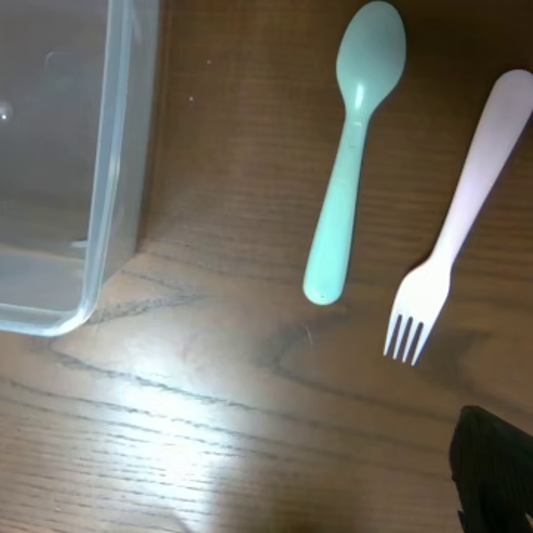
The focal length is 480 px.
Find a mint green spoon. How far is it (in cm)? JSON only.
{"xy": [372, 54], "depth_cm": 24.0}
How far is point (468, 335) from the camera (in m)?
0.266
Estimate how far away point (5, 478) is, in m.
0.314
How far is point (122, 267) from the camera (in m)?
0.282
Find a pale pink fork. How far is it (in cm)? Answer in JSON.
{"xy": [421, 293], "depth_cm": 26.1}
